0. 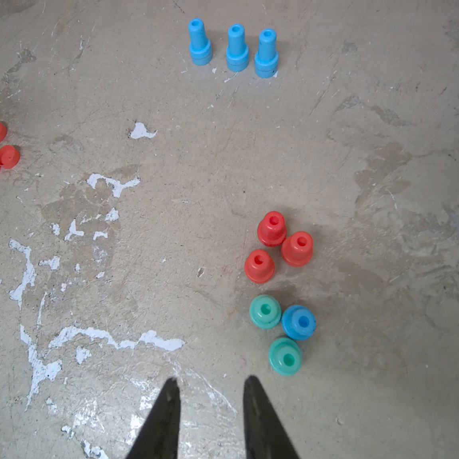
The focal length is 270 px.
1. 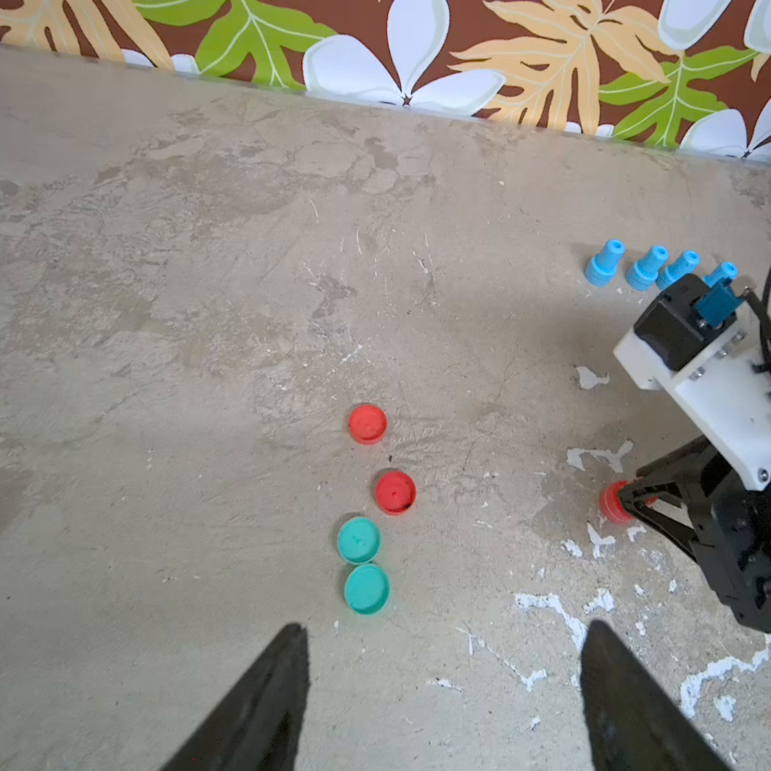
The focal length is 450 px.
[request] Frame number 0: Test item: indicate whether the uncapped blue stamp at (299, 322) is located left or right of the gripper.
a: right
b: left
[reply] a: right
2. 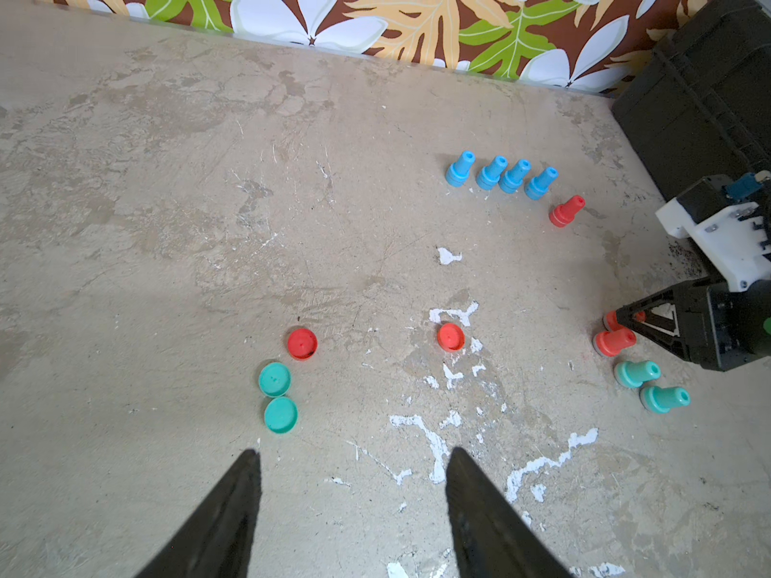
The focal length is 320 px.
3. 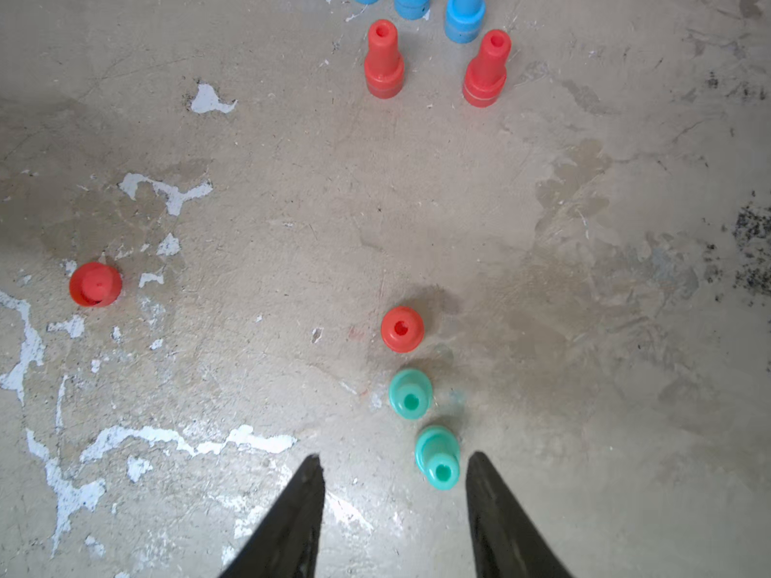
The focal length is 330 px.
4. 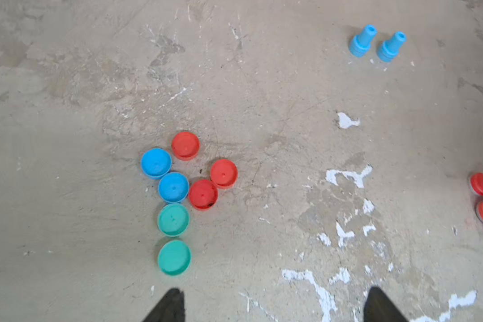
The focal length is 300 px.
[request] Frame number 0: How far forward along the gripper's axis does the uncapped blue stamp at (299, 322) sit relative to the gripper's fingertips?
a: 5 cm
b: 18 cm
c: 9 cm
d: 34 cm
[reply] c: 9 cm
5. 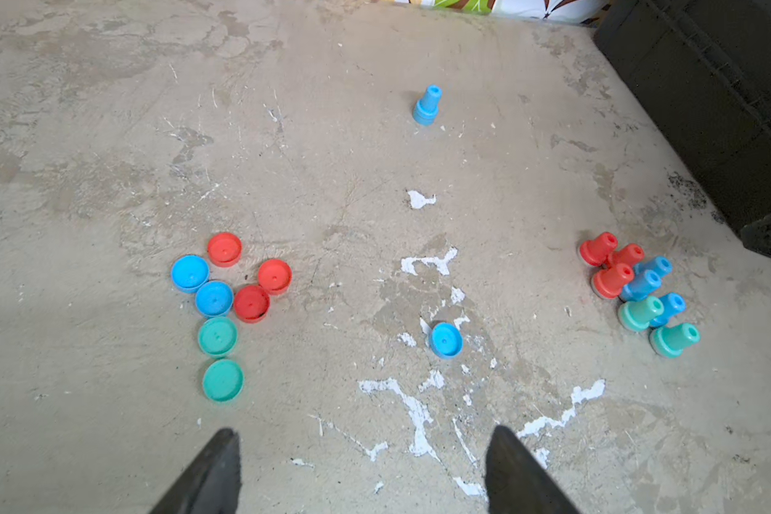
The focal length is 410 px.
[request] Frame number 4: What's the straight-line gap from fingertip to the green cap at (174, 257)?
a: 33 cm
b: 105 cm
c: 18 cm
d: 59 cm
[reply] c: 18 cm
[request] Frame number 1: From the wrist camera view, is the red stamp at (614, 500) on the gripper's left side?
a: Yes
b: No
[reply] b: No
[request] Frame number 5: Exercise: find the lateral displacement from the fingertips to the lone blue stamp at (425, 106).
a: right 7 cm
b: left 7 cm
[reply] a: right 7 cm
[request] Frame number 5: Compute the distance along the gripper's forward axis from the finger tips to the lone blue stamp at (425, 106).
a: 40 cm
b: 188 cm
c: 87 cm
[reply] a: 40 cm
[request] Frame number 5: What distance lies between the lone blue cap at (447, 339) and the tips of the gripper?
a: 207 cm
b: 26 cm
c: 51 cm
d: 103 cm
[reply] b: 26 cm
